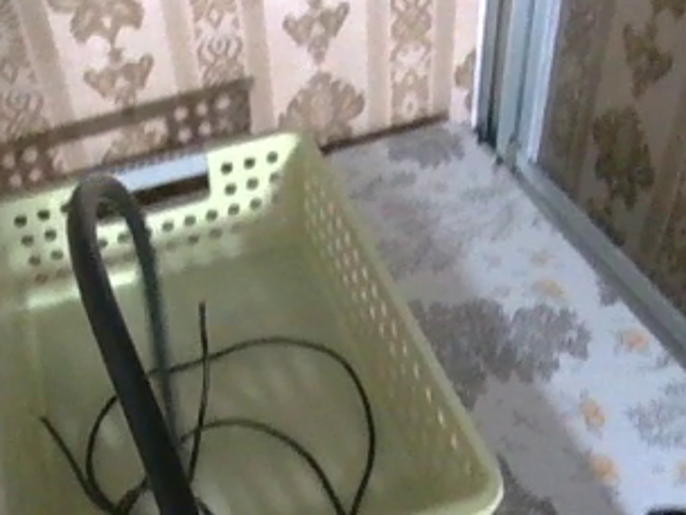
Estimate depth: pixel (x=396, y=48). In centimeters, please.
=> About 67.2 cm
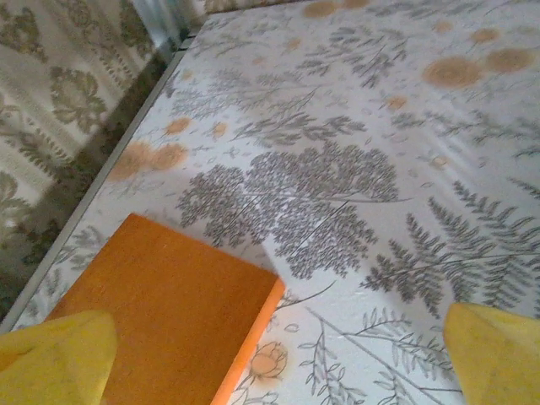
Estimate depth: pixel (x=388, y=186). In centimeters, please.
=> About 21.1 cm
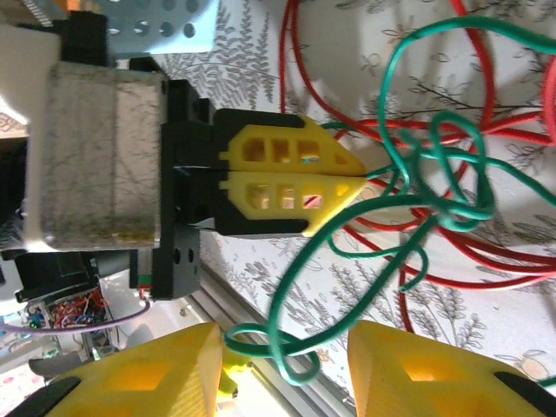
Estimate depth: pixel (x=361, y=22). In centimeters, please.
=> About 15.2 cm
